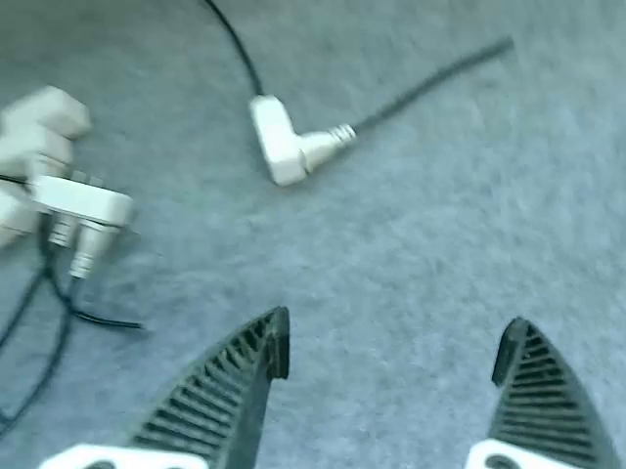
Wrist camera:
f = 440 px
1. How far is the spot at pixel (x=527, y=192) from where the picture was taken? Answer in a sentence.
The depth of the spot at pixel (x=527, y=192) is 27.3 cm.
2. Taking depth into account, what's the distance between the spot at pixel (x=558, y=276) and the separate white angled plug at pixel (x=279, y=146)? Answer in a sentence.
The distance separating the spot at pixel (x=558, y=276) and the separate white angled plug at pixel (x=279, y=146) is roughly 18.2 cm.
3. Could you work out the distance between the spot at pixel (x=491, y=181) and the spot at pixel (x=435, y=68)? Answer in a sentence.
As the crow flies, the spot at pixel (x=491, y=181) to the spot at pixel (x=435, y=68) is 8.7 cm.
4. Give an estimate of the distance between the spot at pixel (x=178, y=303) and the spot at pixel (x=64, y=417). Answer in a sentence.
The straight-line distance between the spot at pixel (x=178, y=303) and the spot at pixel (x=64, y=417) is 9.8 cm.
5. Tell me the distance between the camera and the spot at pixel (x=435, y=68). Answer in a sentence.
The range from the camera to the spot at pixel (x=435, y=68) is 30.0 cm.
